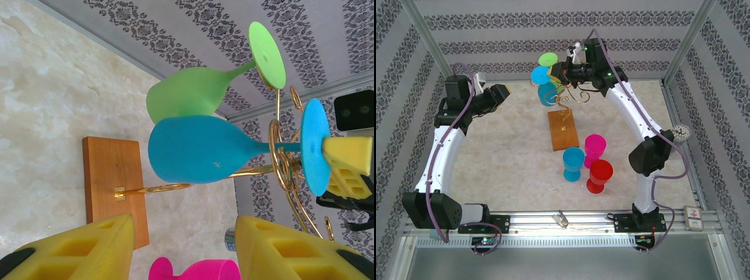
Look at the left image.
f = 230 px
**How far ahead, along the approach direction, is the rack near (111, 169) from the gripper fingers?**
28.9 centimetres along the approach axis.

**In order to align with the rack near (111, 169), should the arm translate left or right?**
It's left for the rack near (111, 169).

